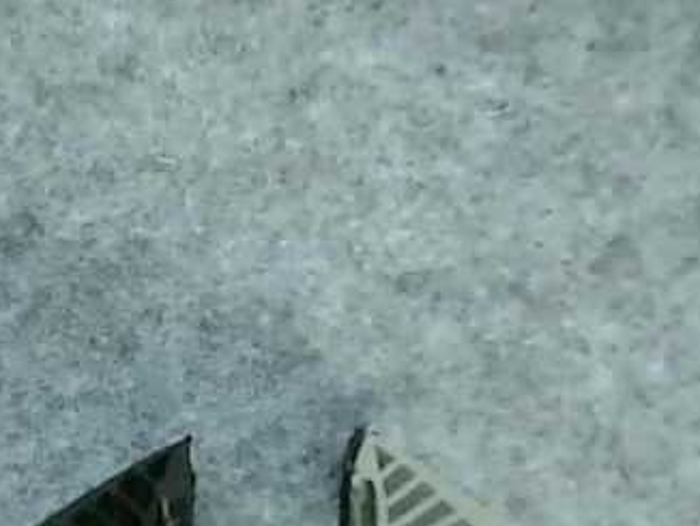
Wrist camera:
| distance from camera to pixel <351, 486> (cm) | 11.5 |
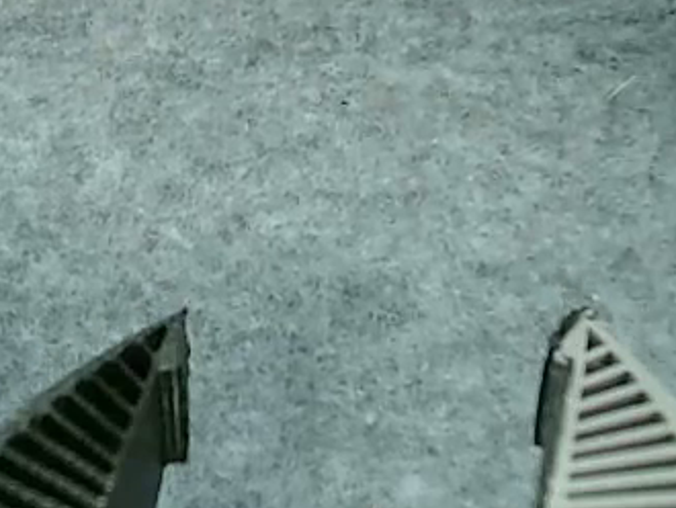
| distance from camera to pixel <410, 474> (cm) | 16.2 |
